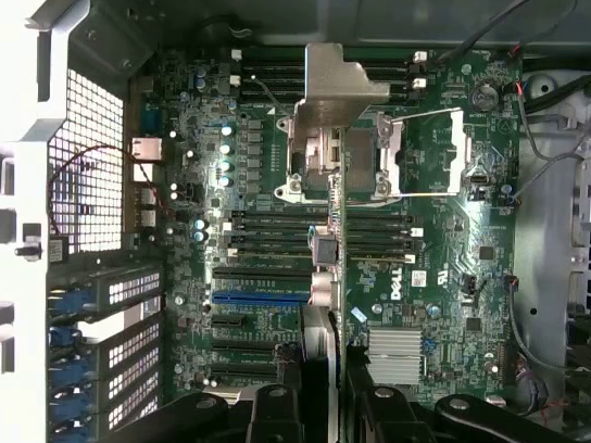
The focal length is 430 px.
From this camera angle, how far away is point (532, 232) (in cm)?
35.4

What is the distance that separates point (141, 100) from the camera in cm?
34.9

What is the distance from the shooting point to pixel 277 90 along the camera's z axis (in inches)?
13.90

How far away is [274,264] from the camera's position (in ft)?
1.16

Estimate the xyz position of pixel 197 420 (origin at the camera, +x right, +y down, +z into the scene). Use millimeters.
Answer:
(-22, 44, 92)

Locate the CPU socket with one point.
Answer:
[361,161]

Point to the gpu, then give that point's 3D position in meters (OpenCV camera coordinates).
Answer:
[330, 287], at (0.012, 0.023, 0.151)

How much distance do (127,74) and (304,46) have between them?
14.1cm

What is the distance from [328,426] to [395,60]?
297mm

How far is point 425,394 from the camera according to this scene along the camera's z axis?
0.34 metres

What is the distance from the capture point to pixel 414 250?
0.33m

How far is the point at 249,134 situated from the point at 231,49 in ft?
0.23

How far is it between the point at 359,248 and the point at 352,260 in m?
0.01

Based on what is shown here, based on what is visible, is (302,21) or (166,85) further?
(166,85)

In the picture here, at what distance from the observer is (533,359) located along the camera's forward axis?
1.109 feet

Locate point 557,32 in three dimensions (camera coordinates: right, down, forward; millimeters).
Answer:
(192, -139, 315)

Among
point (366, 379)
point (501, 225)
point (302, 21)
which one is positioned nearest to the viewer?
point (366, 379)

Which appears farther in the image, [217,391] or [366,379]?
[217,391]

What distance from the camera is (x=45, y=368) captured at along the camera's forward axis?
211 millimetres
